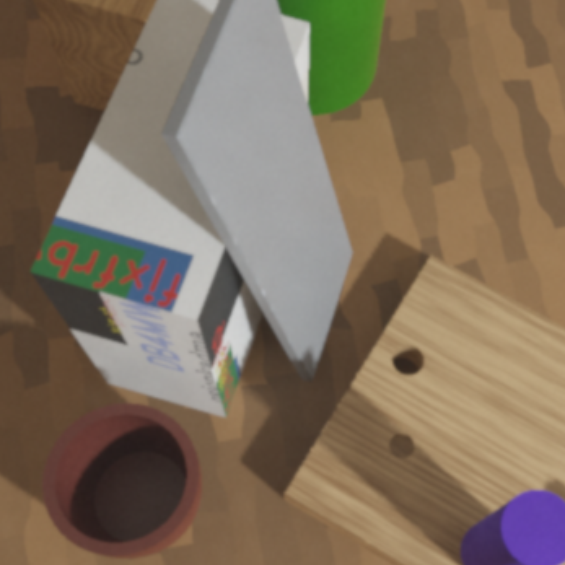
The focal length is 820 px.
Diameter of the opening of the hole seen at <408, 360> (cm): 1.1
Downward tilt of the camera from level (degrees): 65
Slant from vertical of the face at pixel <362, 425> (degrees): 90
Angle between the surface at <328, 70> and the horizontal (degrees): 90
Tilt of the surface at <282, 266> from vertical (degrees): 13
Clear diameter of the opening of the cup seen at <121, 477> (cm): 3.8
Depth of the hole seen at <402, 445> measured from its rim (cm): 0.4
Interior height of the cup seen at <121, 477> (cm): 3.4
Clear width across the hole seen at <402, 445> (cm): 0.9
